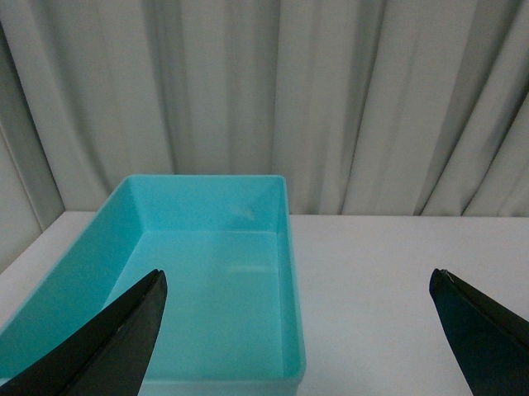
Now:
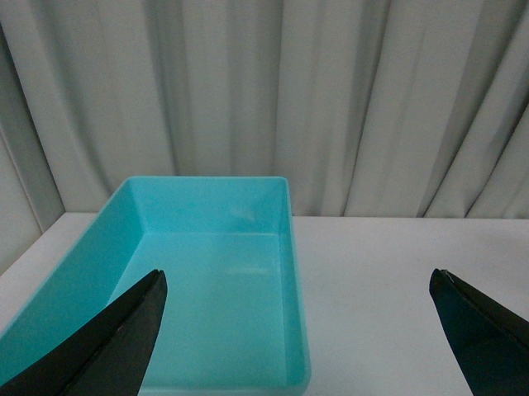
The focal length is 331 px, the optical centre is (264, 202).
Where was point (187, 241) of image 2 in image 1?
[185, 239]
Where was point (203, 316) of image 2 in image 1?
[202, 313]
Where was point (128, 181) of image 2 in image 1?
[127, 180]
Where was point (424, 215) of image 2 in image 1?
[421, 213]
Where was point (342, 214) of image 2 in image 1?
[340, 212]
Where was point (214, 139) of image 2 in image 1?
[212, 137]
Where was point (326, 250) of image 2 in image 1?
[323, 248]
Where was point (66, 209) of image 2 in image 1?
[66, 208]
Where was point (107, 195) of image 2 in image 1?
[107, 194]
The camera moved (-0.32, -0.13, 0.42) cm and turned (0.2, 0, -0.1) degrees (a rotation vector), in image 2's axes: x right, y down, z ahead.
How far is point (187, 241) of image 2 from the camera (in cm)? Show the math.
Match in image 1: (185, 239)
Lens distortion: small
Without the rotation = (185, 239) rotated by (-0.2, 0, 0.1) degrees = (185, 240)
Parallax in x = 185 − 187 = -2 px, too small to triangulate
Estimated depth ≈ 51.7 cm
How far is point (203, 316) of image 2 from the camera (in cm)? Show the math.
Match in image 1: (202, 313)
Lens distortion: small
Without the rotation = (202, 313) rotated by (-0.2, 0, 0.1) degrees = (202, 314)
Parallax in y = 314 − 316 = -2 px, too small to triangulate
Estimated depth ≈ 39.4 cm
